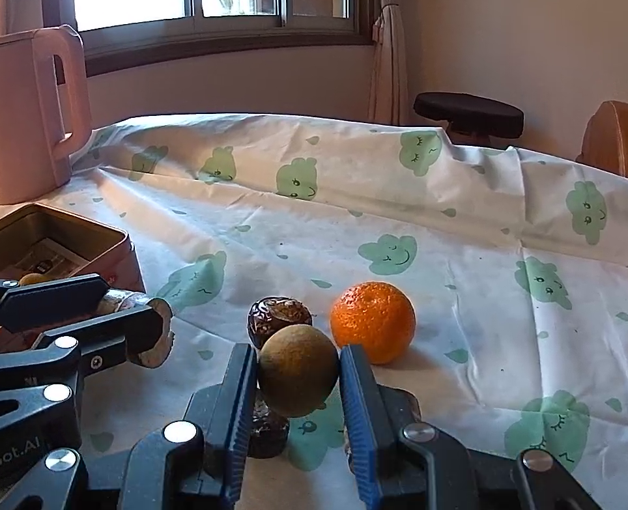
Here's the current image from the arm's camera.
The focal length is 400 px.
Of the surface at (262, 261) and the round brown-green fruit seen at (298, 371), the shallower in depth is the round brown-green fruit seen at (298, 371).
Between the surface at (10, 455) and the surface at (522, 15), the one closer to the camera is the surface at (10, 455).
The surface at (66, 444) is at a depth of 7.6 cm.
